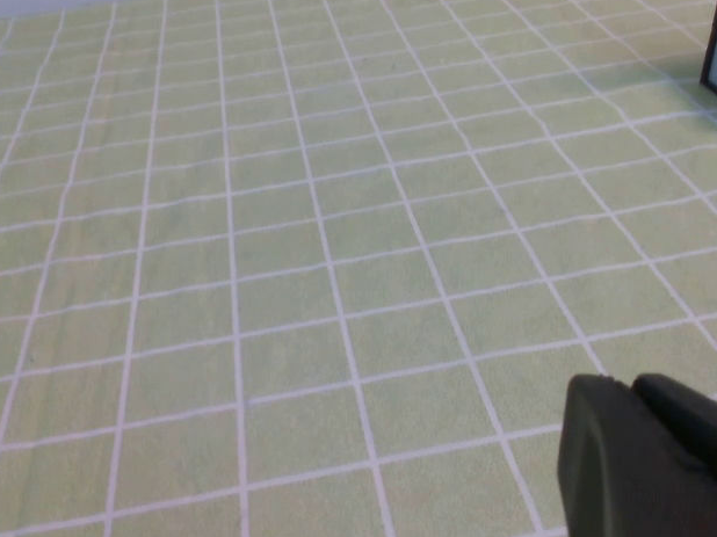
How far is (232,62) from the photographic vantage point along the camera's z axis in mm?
629

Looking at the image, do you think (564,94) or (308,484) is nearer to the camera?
(308,484)

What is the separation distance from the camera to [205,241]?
0.431m

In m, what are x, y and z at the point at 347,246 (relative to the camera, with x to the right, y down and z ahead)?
(-0.007, -0.013, 0.416)

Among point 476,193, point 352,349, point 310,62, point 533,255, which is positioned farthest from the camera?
point 310,62

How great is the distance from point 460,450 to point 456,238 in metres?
0.148

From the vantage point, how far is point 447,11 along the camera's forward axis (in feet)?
2.189

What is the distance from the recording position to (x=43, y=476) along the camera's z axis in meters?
0.309

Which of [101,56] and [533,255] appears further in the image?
[101,56]

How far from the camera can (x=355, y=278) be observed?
394mm

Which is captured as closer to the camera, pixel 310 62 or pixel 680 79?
pixel 680 79

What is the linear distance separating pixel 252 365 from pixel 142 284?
0.099m

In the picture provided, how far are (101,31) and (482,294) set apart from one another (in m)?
0.526

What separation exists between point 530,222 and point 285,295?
0.152 meters

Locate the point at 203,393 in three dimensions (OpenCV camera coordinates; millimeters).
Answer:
(-75, 61, 338)

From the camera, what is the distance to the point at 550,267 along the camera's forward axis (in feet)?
1.272

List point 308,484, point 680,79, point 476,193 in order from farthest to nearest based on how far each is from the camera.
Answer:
point 680,79, point 476,193, point 308,484

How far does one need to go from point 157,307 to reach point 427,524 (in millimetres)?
194

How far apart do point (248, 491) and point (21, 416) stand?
12.4 cm

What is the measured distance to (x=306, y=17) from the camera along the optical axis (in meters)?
0.690

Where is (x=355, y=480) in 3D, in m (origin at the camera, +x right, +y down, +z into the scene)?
(-0.001, 0.090, 0.296)

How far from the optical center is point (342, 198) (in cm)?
45.4

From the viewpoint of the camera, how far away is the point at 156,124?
55.2 centimetres
